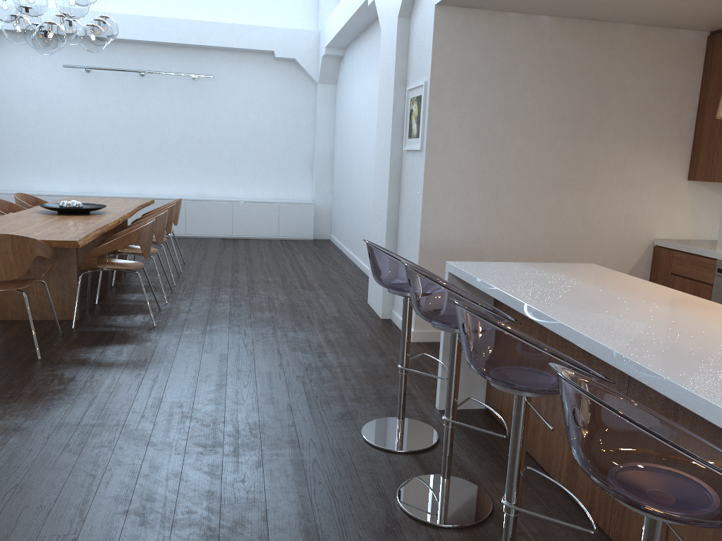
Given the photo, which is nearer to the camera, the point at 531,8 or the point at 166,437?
the point at 166,437

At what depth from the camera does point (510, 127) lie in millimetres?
4735

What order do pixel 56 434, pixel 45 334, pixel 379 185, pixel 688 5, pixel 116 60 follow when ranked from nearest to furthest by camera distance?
1. pixel 56 434
2. pixel 688 5
3. pixel 45 334
4. pixel 379 185
5. pixel 116 60

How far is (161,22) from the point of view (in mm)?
9510

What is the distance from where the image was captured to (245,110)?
33.7ft

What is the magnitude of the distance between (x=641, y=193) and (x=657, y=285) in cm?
228

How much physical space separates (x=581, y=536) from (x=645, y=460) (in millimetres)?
1575

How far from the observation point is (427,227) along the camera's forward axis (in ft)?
15.6

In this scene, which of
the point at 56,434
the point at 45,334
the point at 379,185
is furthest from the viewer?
the point at 379,185

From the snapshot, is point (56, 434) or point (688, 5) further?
point (688, 5)

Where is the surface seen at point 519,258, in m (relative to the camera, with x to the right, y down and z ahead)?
(1.25, -0.09, 4.95)

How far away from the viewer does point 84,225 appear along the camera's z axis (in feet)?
16.8

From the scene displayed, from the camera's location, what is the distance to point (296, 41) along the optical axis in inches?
391

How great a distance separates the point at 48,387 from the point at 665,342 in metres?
3.27

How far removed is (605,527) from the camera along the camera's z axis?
2.45m

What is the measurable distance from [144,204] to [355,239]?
2725mm

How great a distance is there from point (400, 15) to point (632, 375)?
13.3 feet

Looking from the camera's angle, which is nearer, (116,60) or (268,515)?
(268,515)

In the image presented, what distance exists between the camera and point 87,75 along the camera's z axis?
9.72m

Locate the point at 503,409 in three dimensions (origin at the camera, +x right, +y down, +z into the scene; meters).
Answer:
(0.77, 0.75, 3.39)

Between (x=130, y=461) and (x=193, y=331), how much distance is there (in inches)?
83.2

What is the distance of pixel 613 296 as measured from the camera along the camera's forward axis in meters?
2.73

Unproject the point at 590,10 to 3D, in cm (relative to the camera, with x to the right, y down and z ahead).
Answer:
(162, -183, 440)
